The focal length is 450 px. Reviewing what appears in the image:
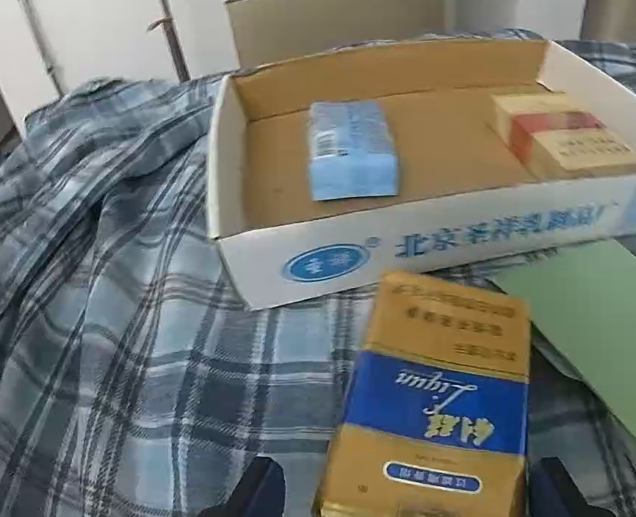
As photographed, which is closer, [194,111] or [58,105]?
[194,111]

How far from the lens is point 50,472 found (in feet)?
0.491

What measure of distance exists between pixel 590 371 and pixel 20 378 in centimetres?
23.6

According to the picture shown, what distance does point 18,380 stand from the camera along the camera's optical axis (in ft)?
0.570

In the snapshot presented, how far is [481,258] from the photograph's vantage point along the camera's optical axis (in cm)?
17.9

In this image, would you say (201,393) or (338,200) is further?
(338,200)

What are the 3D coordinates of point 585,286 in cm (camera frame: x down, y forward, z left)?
(0.8, 15.6, -10.4)

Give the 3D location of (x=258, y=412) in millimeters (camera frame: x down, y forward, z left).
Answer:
(53, 153, 22)

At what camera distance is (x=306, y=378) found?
0.158 metres

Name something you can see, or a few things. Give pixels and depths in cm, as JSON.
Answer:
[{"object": "plaid cloth", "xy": [62, 365], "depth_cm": 19.0}, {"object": "light-blue pack", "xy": [351, 147], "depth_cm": 21.6}, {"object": "green card", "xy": [619, 335], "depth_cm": 13.0}, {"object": "white cardboard tray", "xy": [450, 247], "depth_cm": 17.1}]

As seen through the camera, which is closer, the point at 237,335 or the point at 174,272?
the point at 237,335

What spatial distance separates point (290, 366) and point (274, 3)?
1.026m

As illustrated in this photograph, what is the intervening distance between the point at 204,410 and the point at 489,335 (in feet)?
0.336

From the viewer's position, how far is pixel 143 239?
23.9cm

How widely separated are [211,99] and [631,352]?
344mm

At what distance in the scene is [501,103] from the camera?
245 millimetres

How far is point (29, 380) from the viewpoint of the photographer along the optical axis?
0.584 feet

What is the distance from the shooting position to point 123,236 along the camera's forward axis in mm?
231
